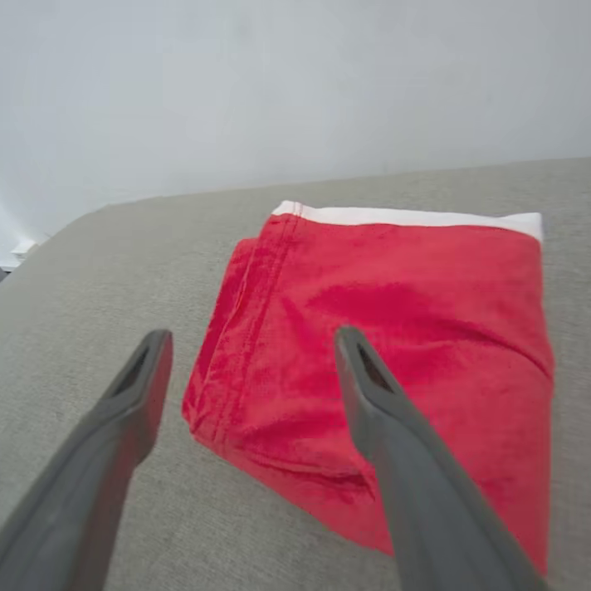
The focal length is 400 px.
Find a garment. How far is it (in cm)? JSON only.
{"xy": [425, 276], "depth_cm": 18.9}
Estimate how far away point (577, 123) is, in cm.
41.6
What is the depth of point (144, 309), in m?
0.349
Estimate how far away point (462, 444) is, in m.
0.144
